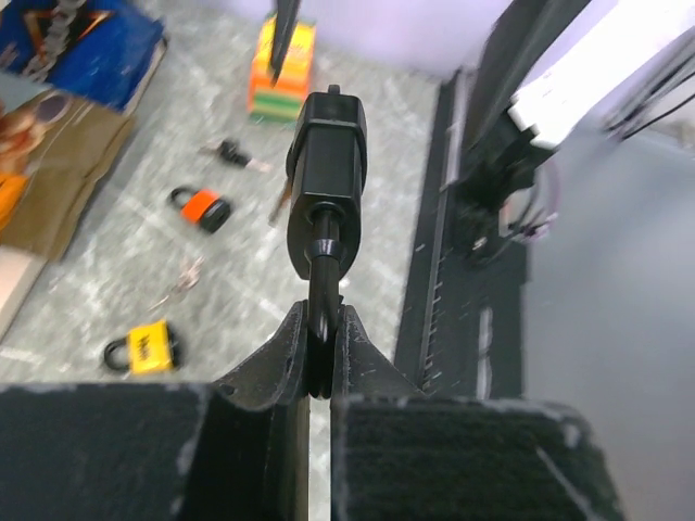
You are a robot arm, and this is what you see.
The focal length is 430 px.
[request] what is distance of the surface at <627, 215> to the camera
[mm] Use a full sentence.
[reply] From where the picture was taken, the surface at <627, 215> is about 656 millimetres away.
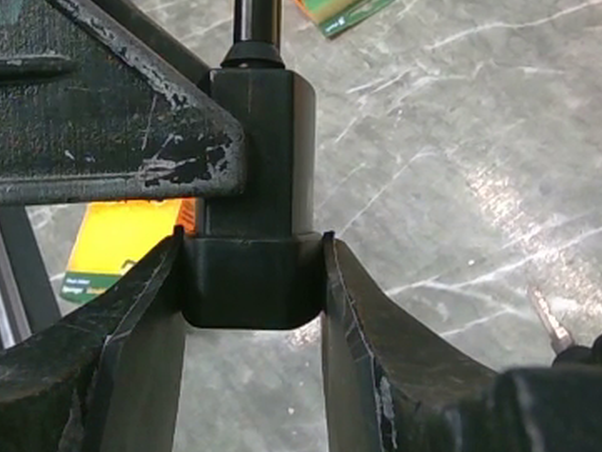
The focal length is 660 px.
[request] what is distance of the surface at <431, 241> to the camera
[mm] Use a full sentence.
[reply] From where the picture was taken, the surface at <431, 241> is about 361 millimetres away.
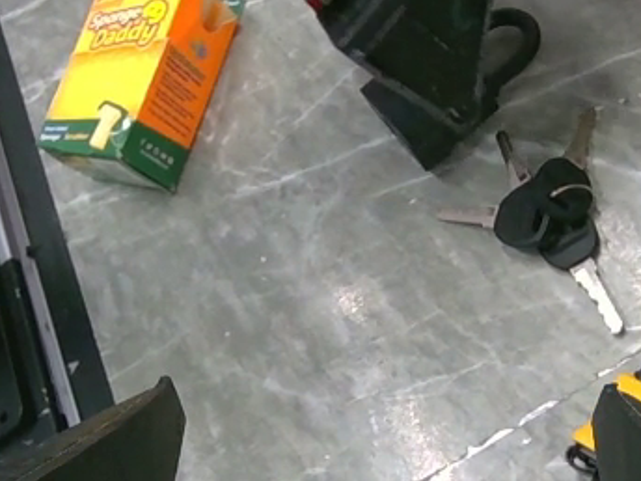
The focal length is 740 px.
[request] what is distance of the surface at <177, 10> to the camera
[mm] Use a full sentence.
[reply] From where the picture was taken, the surface at <177, 10> is about 439 millimetres away.
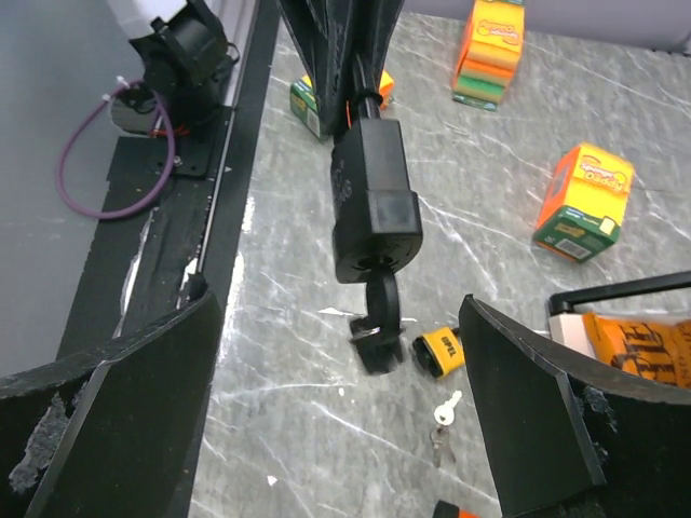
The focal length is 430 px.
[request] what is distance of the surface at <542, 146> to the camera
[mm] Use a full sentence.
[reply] From where the picture was taken, the surface at <542, 146> is about 604 millimetres away.
